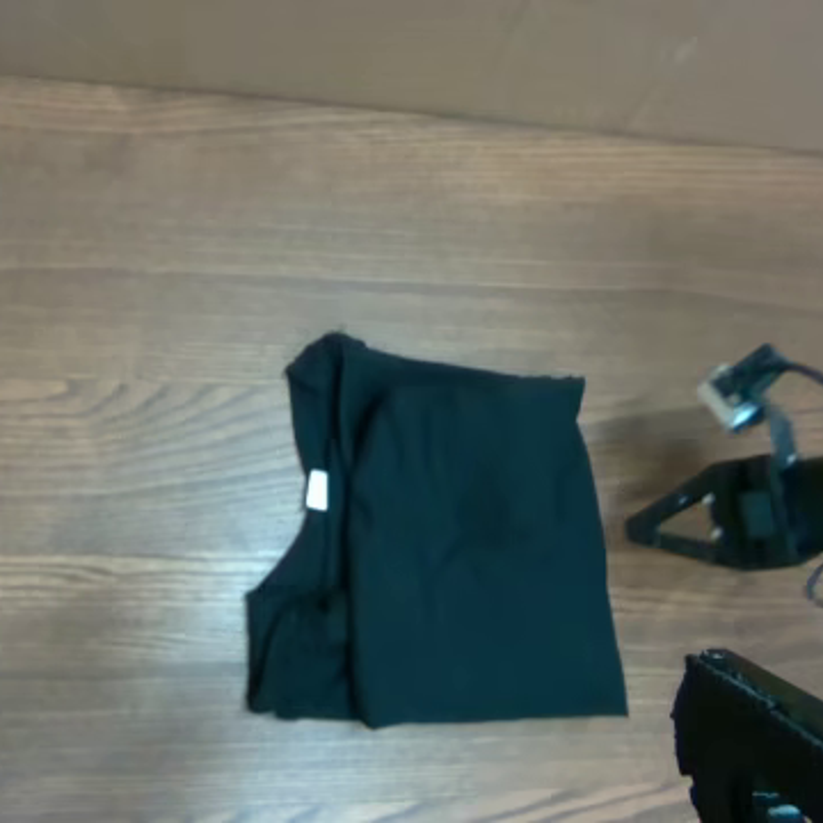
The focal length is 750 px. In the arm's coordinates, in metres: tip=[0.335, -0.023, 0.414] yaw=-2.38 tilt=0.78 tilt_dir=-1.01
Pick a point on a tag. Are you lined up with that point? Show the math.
Tag: at (318, 476)
Where the gripper would land if lowered vertically: (205, 649)
Error right in the image ~ 0.072 m
Error up in the image ~ 0.118 m
Image right, in the arm's axes = (cos(yaw), sin(yaw)) = (cos(-2.38), sin(-2.38)) = (-0.724, -0.690)
Image up, in the arm's axes = (-sin(yaw), cos(yaw)) = (0.690, -0.724)
Move = error right * image right + error up * image up = 0.072 * (-0.724, -0.690) + 0.118 * (0.690, -0.724) = (0.029, -0.135) m
Goal = tip + move = (0.335, -0.023) + (0.029, -0.135) = (0.364, -0.158) m
Length of the move = sqrt(0.029**2 + (-0.135)**2) = 0.138 m
Lined up (within 0.02 m)? 0.138 >= 0.02, so no
